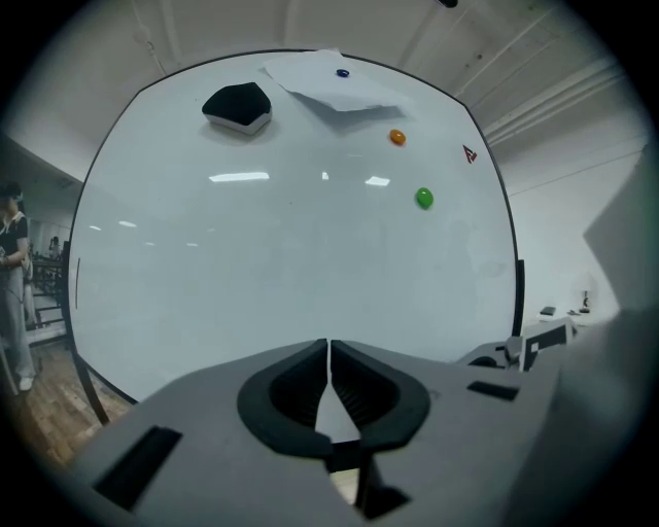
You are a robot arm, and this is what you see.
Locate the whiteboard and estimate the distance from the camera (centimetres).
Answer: (277, 257), 17.5 cm
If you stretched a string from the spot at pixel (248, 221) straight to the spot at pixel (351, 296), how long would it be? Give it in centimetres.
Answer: 15.5 cm
